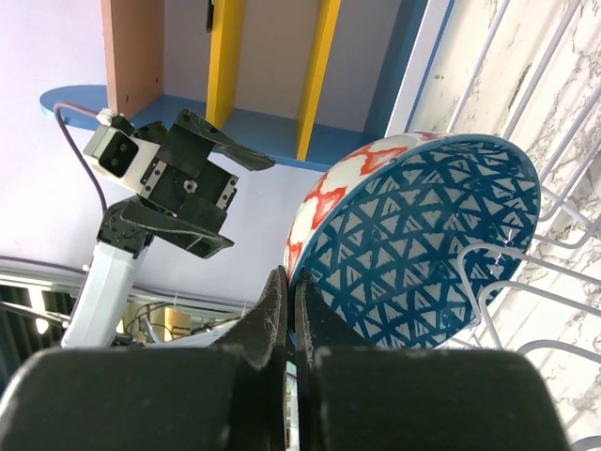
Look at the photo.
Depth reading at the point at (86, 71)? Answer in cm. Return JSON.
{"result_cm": 66.2}
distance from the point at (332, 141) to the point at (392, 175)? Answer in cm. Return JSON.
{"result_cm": 48.0}
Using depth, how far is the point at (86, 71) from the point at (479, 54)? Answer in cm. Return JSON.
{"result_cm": 65.1}
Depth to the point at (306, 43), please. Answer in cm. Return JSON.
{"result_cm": 63.5}
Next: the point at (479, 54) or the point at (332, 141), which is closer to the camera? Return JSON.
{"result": "point at (479, 54)"}
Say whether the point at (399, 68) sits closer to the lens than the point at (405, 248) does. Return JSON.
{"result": false}
